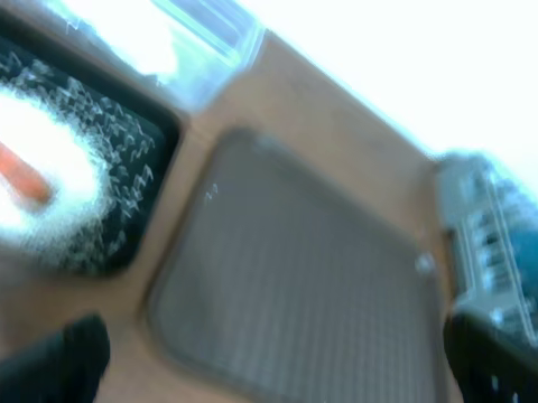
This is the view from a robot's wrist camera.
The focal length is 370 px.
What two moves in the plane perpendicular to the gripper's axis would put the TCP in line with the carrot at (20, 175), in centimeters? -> left 18.2 cm, down 2.5 cm
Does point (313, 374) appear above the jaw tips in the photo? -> no
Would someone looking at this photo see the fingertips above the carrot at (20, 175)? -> no
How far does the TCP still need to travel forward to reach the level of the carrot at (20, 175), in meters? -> approx. 0.171 m
